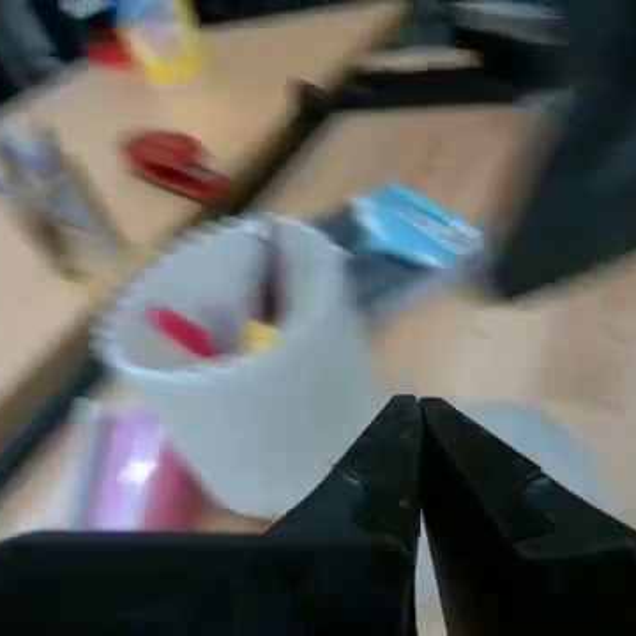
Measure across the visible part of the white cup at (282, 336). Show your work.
Physical size ~ 10.5 cm
Edge pixels: (167, 429), (349, 283)
Size in pixels = sqrt((349 - 167)**2 + (429 - 283)**2) = 233 px
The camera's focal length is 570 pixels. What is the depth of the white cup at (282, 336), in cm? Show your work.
Distance from the camera = focal length * physical size / size in pixels = 570 * 10.5 / 233 = 25.7 cm
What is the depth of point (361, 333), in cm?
28.8
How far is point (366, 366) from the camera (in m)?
0.29
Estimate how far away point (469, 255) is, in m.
0.41
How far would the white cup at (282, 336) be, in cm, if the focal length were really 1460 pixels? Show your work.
Distance from the camera = focal length * physical size / size in pixels = 1460 * 10.5 / 233 = 65.8 cm
